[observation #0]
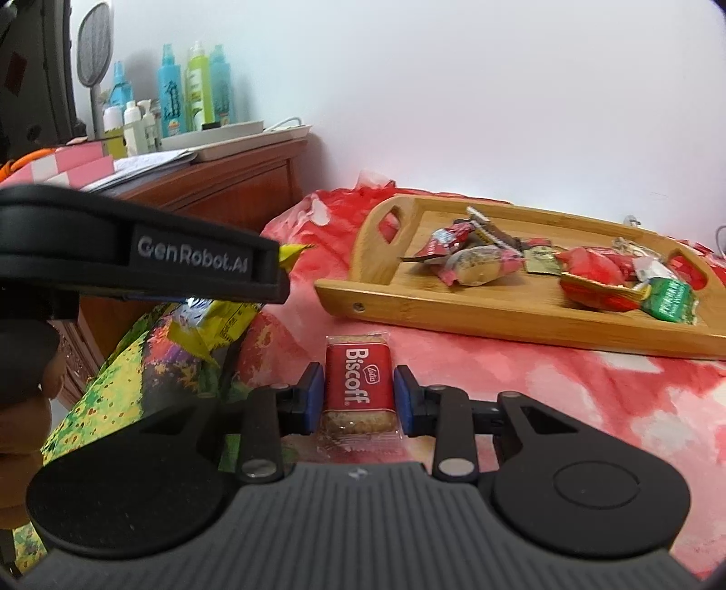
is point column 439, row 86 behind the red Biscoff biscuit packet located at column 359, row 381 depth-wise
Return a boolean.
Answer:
True
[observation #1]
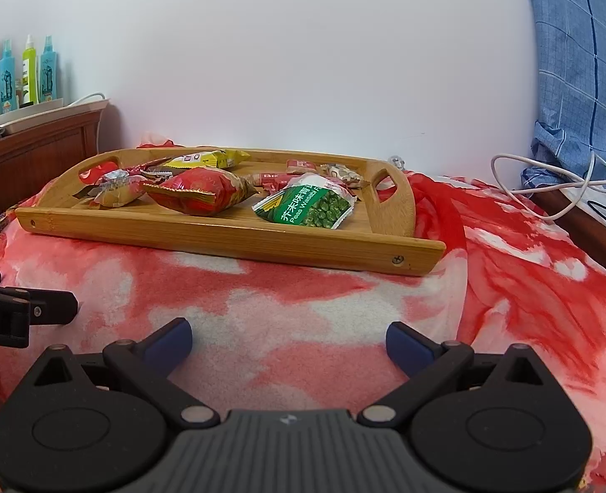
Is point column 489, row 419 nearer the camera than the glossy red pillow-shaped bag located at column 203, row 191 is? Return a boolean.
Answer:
True
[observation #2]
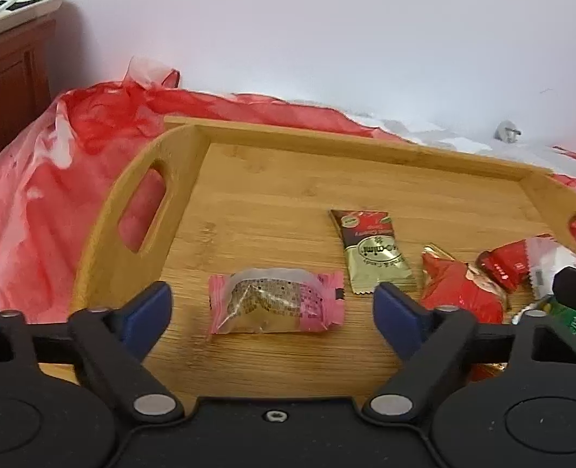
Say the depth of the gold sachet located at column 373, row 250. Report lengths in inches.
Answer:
9.2 inches.
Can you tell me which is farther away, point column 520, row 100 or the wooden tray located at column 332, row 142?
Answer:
Point column 520, row 100.
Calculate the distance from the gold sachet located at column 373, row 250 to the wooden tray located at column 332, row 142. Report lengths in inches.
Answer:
5.1 inches.
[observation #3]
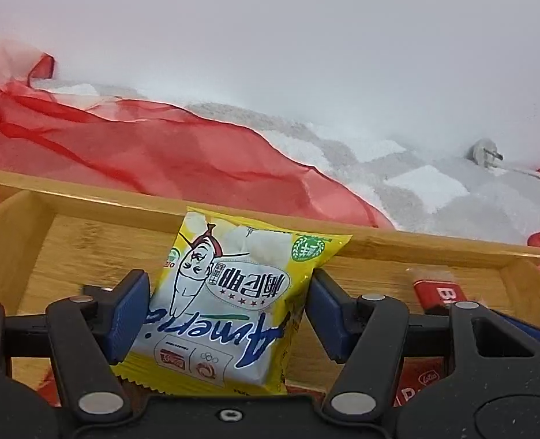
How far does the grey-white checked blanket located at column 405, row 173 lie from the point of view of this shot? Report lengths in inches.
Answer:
14.7 inches.
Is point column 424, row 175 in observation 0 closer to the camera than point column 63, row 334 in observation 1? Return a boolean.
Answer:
False
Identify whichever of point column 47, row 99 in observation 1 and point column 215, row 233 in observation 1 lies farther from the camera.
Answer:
Point column 47, row 99 in observation 1.
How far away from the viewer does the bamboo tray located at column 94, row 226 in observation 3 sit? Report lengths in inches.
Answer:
8.8 inches.
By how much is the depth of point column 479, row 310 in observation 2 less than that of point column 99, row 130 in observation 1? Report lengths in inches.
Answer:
17.3 inches.
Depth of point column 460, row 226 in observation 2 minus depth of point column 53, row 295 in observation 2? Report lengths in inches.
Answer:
3.3 inches.
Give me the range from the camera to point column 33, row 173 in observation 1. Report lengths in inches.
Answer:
14.7 inches.
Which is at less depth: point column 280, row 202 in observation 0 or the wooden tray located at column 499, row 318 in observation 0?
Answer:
The wooden tray located at column 499, row 318 in observation 0.
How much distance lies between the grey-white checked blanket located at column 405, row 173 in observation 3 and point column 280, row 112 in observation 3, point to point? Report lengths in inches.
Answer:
5.4 inches.
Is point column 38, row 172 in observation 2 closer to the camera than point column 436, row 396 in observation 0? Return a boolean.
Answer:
False
